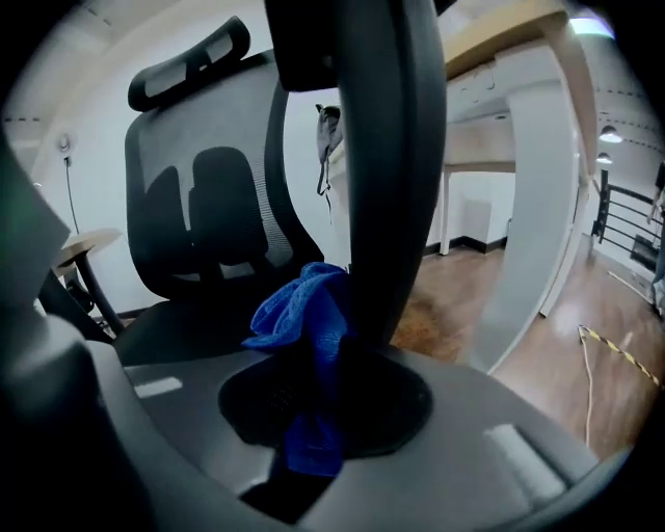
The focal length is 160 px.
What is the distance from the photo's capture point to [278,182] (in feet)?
0.803

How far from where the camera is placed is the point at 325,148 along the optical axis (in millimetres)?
613

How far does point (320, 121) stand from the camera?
1.908 feet

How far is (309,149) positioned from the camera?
0.750 metres

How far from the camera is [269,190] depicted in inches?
9.75

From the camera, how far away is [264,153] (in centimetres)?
21.9

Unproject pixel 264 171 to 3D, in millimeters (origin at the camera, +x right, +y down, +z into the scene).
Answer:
(-118, -155, 232)

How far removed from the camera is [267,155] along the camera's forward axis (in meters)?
0.221

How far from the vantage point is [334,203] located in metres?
0.810

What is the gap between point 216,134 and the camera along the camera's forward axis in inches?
7.61
